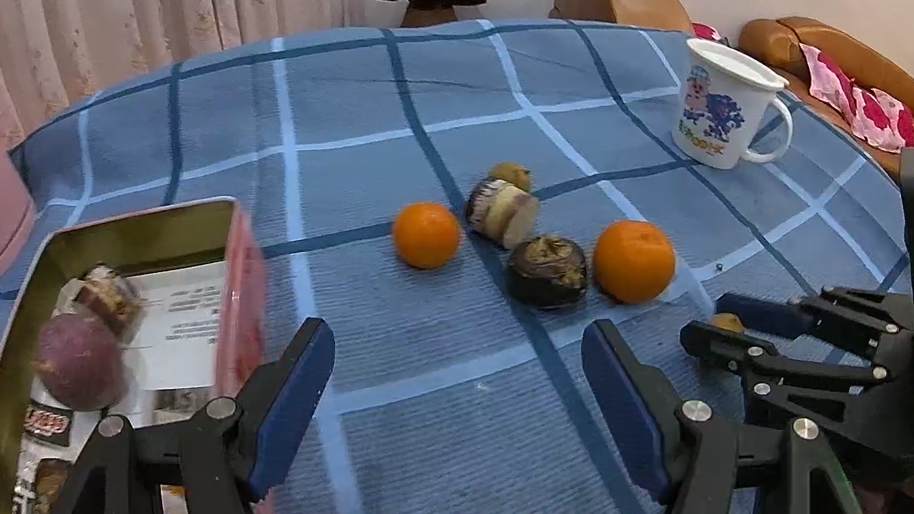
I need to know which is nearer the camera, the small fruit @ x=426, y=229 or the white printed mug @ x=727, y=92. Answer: The small fruit sits closer.
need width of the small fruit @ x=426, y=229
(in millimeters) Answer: The small fruit @ x=426, y=229: about 35 mm.
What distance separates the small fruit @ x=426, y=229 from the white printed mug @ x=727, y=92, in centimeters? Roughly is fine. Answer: Roughly 27 cm in a straight line.
